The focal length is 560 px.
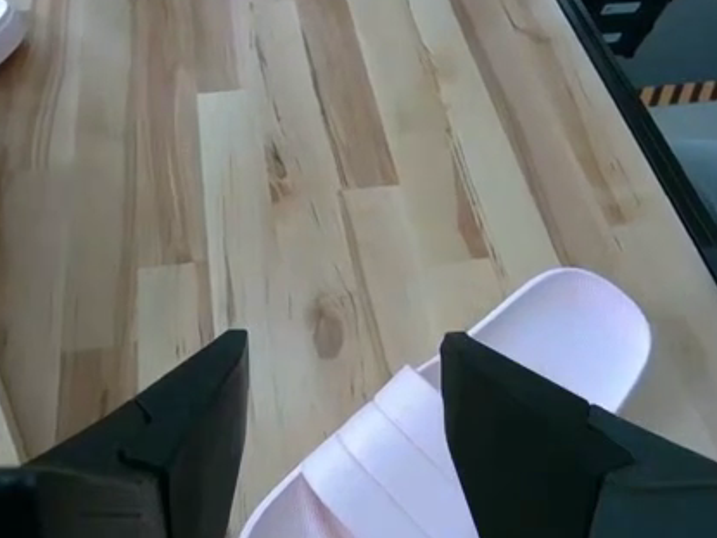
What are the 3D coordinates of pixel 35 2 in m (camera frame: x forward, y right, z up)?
(0.447, -0.276, 0.228)

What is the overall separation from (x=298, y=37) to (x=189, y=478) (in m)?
0.448

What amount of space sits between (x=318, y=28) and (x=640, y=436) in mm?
460

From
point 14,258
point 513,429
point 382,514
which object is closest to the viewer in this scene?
point 513,429

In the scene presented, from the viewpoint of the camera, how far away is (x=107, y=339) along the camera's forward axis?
315 millimetres

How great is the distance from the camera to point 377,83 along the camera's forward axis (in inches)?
17.34

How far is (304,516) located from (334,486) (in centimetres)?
3.1

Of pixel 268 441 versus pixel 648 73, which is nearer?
pixel 268 441

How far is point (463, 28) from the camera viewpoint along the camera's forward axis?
0.484 metres

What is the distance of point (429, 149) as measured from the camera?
1.357 ft

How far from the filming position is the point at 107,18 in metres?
0.447

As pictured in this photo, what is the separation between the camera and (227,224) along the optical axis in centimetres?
36.3

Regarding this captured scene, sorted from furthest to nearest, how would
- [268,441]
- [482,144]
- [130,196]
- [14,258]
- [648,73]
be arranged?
[648,73] > [482,144] > [130,196] > [14,258] > [268,441]

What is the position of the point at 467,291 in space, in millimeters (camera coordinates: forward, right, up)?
(359, 67, -14)

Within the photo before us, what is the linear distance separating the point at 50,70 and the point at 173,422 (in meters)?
0.443

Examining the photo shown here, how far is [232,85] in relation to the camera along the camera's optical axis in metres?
0.424

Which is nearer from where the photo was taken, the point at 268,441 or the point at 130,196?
the point at 268,441

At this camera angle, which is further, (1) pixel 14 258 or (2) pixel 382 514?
(1) pixel 14 258

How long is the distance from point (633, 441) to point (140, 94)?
42.3cm

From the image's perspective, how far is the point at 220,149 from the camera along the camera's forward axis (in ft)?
1.287

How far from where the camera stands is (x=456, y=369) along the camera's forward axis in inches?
3.73

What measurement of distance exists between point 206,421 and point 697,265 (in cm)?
39.8

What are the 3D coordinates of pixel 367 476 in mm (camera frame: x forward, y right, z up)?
(247, 3, -91)
